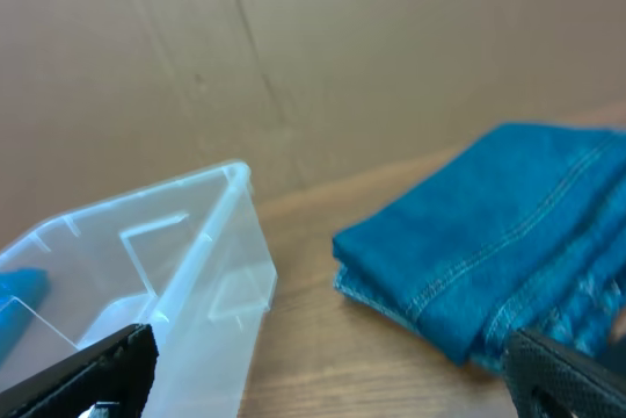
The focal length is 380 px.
**Question:** To get my fingers lined up with the jeans at (499, 253), which way and how far do I move sideways? Tell me briefly.
**Answer:** Something like 12.6 centimeters right.

**Question:** To center the gripper on the container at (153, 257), go left or right? Tell me briefly.
**Answer:** Confirmed: left.

**Question:** How much approach distance remains between the fingertips and the container? Tell me briefly.
**Answer:** 31.2 centimeters ahead.

